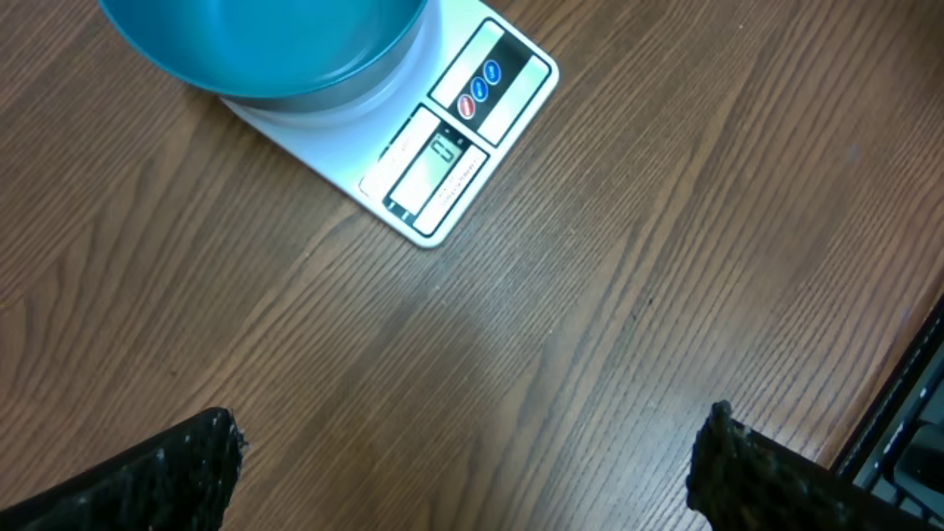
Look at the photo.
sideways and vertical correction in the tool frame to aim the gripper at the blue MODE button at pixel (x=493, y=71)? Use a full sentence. Aligning the claw with the blue MODE button at pixel (x=493, y=71) in the gripper's frame takes 0.5 inches to the right and 2.0 inches up.
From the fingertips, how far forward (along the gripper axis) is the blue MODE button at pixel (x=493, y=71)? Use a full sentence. Ignoring sideways offset, the blue MODE button at pixel (x=493, y=71) is ahead of the fingertips along the gripper's pointing direction by 10.3 inches.
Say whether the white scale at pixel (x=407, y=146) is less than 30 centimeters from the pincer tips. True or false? true
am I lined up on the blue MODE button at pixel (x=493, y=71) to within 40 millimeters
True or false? false
